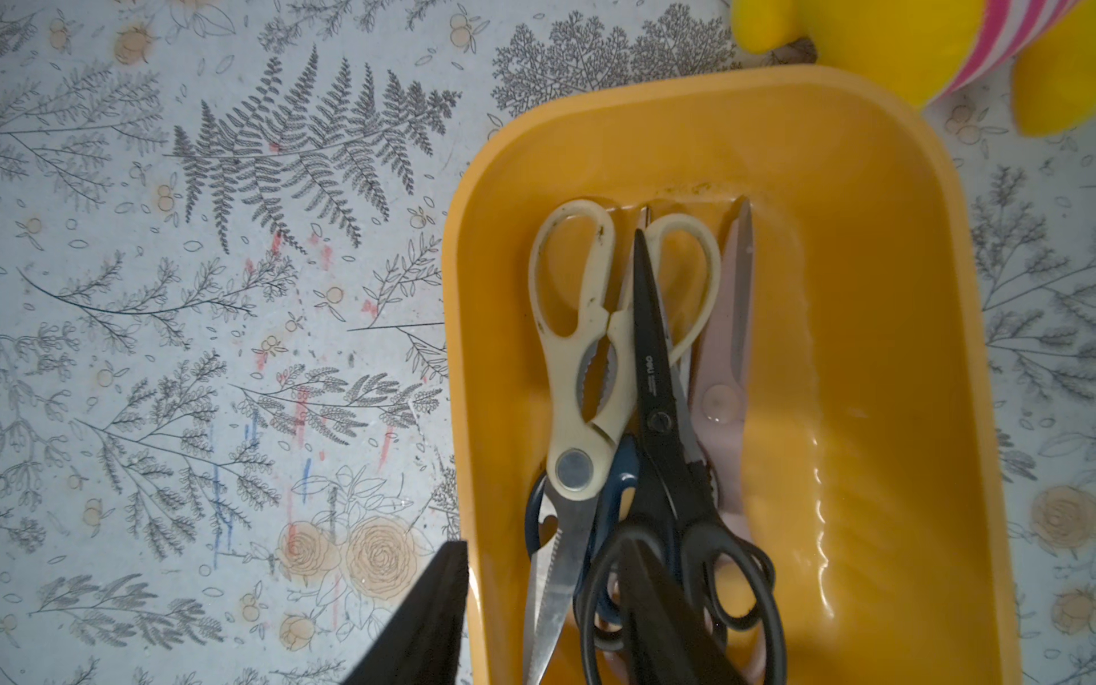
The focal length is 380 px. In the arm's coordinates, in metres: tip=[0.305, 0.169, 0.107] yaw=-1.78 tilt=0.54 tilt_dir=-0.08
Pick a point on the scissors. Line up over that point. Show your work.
Scissors: at (584, 440)
Where the gripper would land: (556, 487)
Gap right in the image ≈ 0.011 m
Gap up in the image ≈ 0.018 m
Image right, in the arm's axes = (cos(yaw), sin(yaw)) = (cos(-1.78), sin(-1.78)) = (-0.208, -0.978)
Image up, in the arm's axes = (-sin(yaw), cos(yaw)) = (0.978, -0.208)
Move = gap right * image right + gap up * image up = 0.011 * (-0.208, -0.978) + 0.018 * (0.978, -0.208) = (0.015, -0.015) m
Goal = tip + move = (0.305, 0.169) + (0.015, -0.015) = (0.320, 0.154) m
Length of the move = sqrt(0.015^2 + (-0.015)^2) = 0.021 m
Lined up to begin with (within 0.02 m)? 0.021 >= 0.02, so no
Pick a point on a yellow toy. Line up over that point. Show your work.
Yellow toy: at (922, 46)
Where the gripper would land: (556, 487)
Gap right in the image ≈ 0.119 m
Gap up in the image ≈ 0.143 m
Image right, in the arm's axes = (cos(yaw), sin(yaw)) = (cos(-1.78), sin(-1.78)) = (-0.208, -0.978)
Image up, in the arm's axes = (-sin(yaw), cos(yaw)) = (0.978, -0.208)
Move = gap right * image right + gap up * image up = 0.119 * (-0.208, -0.978) + 0.143 * (0.978, -0.208) = (0.115, -0.146) m
Goal = tip + move = (0.305, 0.169) + (0.115, -0.146) = (0.420, 0.023) m
Length of the move = sqrt(0.115^2 + (-0.146)^2) = 0.186 m
Lined up to begin with (within 0.02 m)? 0.186 >= 0.02, so no
